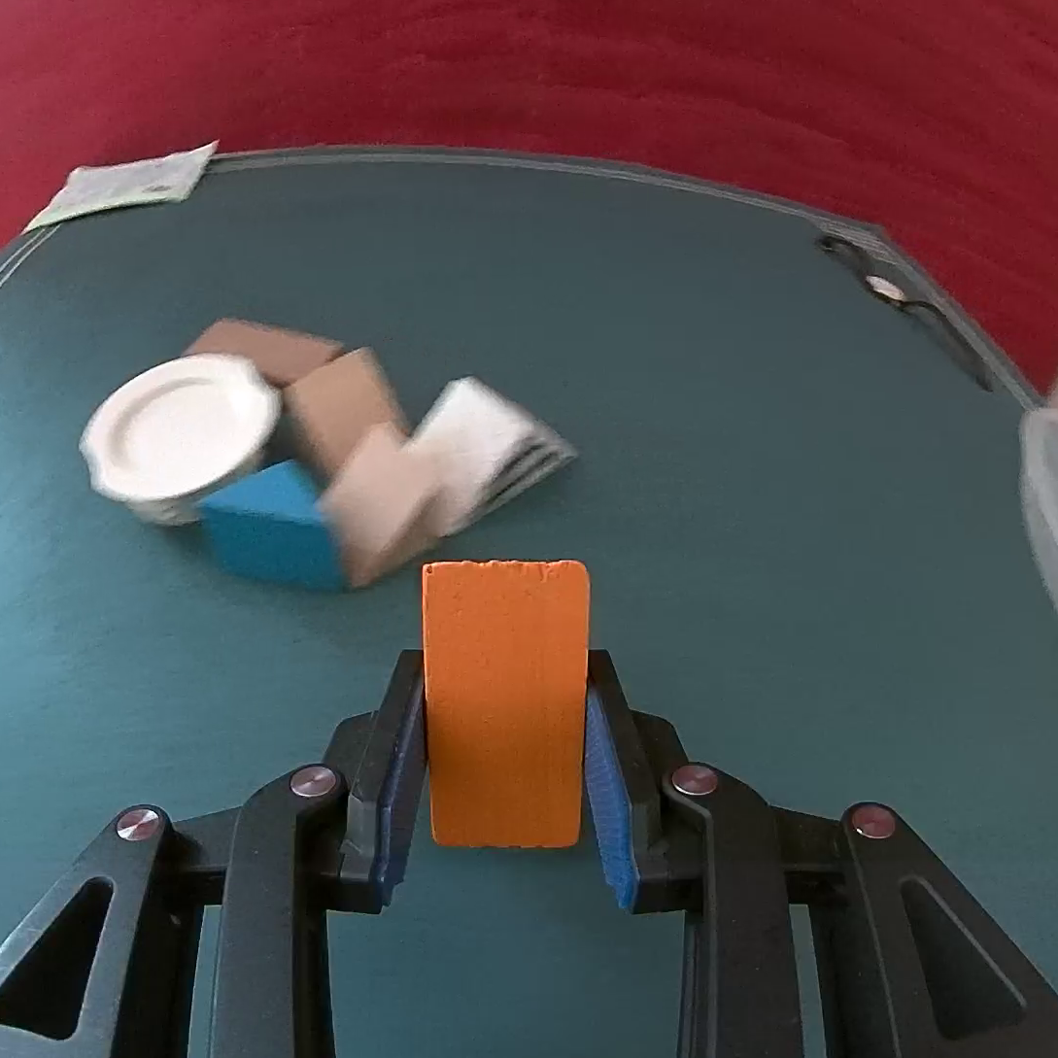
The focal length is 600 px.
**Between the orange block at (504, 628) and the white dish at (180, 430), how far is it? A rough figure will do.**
13 cm

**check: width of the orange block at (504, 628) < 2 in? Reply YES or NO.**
YES

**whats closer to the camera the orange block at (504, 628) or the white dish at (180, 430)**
the orange block

